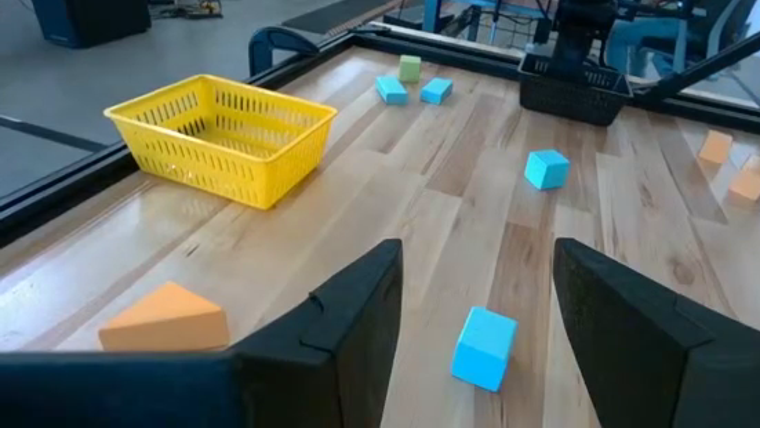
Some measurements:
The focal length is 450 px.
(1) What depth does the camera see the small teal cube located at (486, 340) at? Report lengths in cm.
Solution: Around 25.5 cm
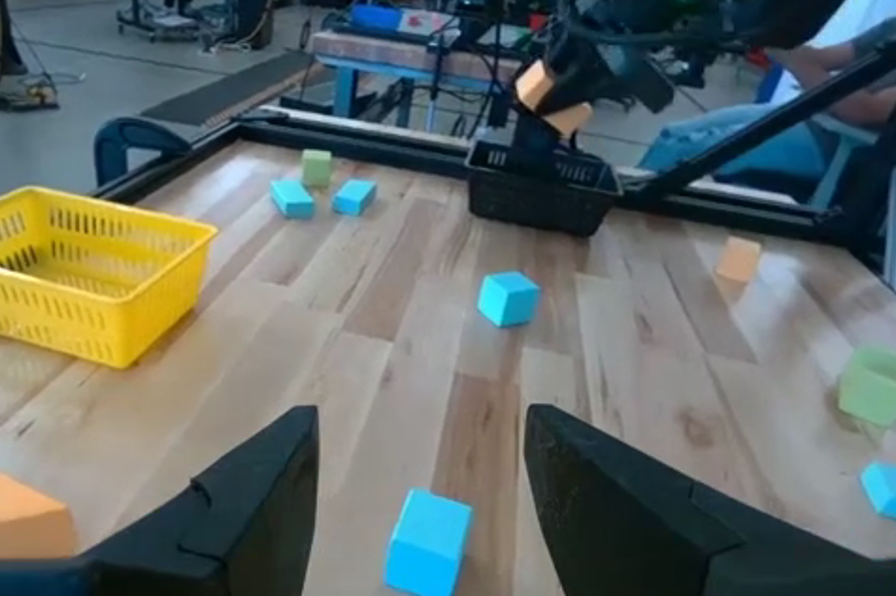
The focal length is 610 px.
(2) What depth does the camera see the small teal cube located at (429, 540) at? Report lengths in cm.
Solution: Around 25.3 cm
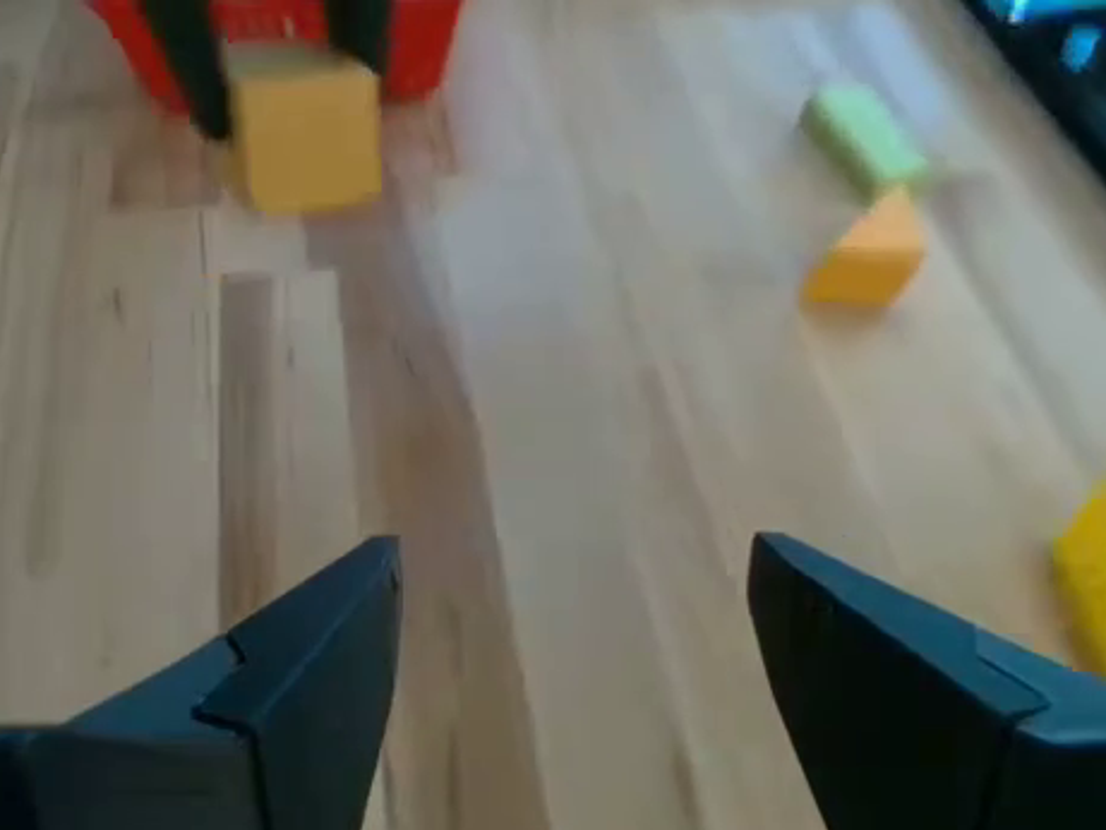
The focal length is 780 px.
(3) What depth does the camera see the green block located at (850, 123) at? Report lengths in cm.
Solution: Around 36.6 cm
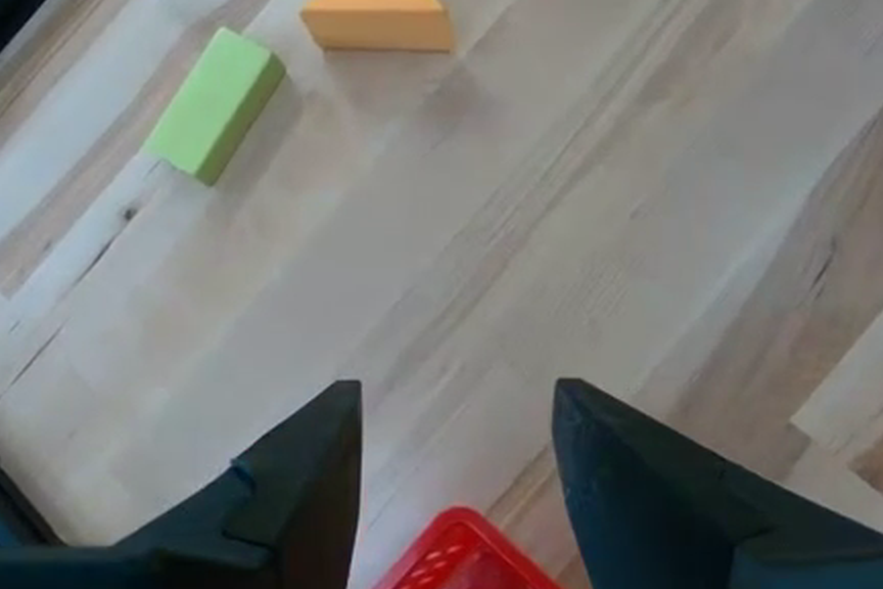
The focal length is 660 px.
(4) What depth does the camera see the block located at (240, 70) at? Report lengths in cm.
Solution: Around 27.7 cm
